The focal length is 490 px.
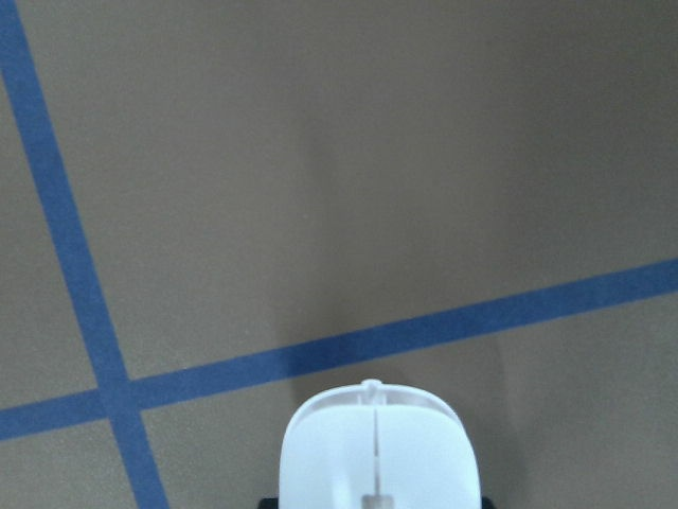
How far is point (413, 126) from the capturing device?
0.513ft

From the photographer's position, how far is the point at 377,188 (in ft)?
0.52

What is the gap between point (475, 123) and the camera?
156 mm

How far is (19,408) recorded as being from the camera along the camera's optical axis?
170mm

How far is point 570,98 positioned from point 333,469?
133mm

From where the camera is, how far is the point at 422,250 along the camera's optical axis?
0.531 ft

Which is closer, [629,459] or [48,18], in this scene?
[48,18]

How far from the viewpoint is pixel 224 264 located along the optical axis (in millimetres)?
163

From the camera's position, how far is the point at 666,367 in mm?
168

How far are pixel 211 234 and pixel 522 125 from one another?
0.11 meters

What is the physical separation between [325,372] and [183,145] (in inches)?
3.47

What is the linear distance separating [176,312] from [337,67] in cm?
9.5

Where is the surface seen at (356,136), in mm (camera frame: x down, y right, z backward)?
(-38, 6, -157)

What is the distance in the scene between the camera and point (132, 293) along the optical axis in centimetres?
16.4

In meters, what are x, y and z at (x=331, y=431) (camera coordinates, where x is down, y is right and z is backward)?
(0.048, -0.002, -0.135)

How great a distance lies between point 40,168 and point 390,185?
113 mm

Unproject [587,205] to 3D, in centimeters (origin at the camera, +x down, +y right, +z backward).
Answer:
(-1.7, 8.1, -16.0)

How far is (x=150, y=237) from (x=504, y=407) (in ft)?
0.44

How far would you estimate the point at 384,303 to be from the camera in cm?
16.4
